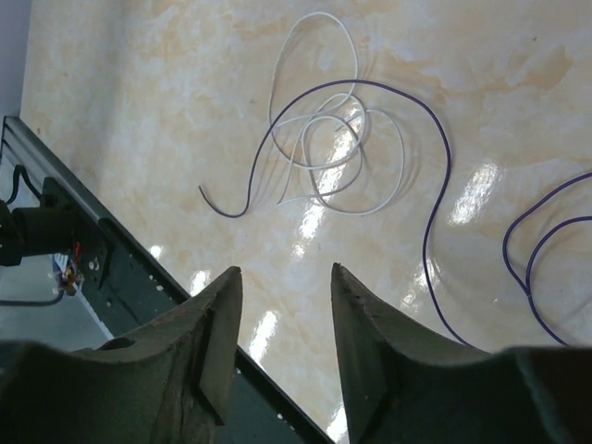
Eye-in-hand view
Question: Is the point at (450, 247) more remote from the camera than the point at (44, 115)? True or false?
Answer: False

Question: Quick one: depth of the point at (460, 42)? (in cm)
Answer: About 20.1 cm

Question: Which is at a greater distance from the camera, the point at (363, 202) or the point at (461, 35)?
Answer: The point at (363, 202)

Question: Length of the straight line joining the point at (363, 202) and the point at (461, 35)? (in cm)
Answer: About 11.1 cm

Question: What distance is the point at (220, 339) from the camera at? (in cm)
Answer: About 10.7 cm

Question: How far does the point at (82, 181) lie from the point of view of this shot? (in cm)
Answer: About 48.1 cm

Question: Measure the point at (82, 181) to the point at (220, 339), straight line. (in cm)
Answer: About 46.6 cm

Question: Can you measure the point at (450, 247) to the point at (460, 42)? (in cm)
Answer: About 11.7 cm

